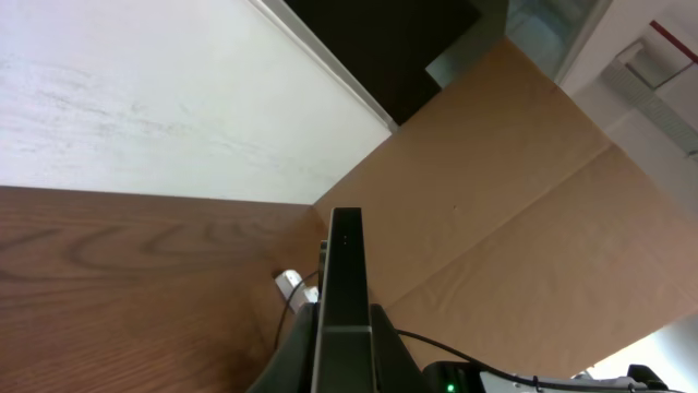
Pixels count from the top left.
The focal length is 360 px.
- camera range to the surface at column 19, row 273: 367 mm.
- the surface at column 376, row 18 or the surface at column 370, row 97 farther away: The surface at column 370, row 97.
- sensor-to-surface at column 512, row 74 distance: 962 mm.
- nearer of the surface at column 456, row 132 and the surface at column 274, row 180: The surface at column 274, row 180.
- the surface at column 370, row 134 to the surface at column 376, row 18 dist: 344 mm.
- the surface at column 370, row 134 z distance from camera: 1025 mm.
